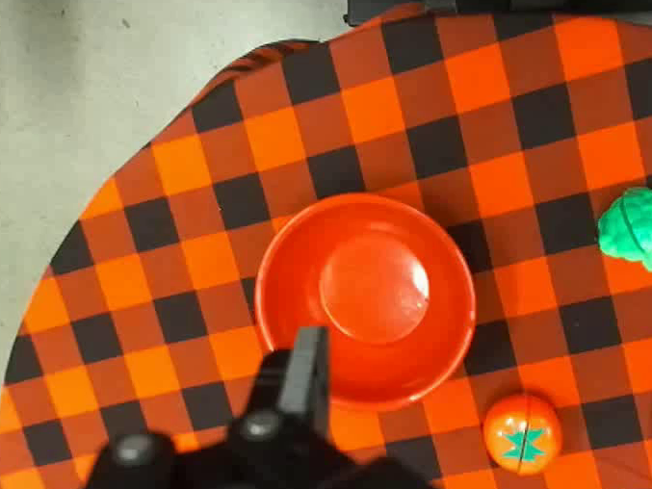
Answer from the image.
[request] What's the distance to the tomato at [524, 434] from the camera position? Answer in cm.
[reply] 51.0 centimeters
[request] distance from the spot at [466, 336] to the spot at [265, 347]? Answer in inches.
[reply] 7.2 inches
